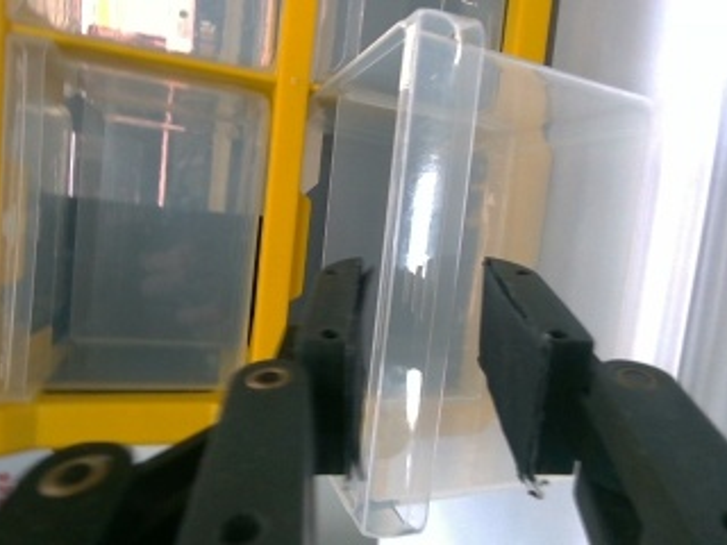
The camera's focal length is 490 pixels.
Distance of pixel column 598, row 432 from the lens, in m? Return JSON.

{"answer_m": 0.065}

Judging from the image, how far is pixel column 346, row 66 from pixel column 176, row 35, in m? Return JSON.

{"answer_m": 0.061}

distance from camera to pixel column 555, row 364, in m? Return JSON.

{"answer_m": 0.074}

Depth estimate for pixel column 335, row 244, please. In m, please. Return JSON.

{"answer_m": 0.182}

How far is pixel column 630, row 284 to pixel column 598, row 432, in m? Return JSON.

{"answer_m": 0.124}

